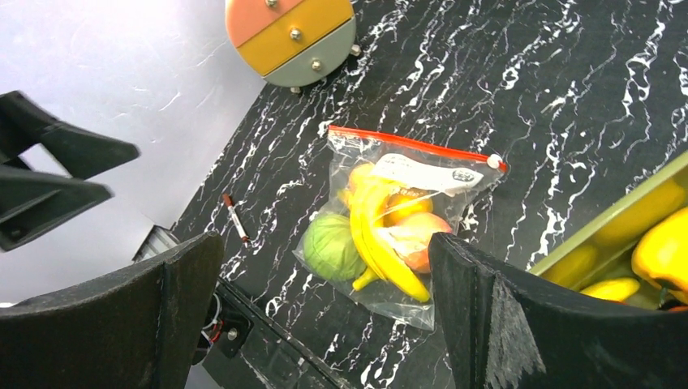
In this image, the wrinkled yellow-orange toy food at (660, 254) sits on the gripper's right.
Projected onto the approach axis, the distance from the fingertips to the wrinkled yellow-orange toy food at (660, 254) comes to 7.1 centimetres.
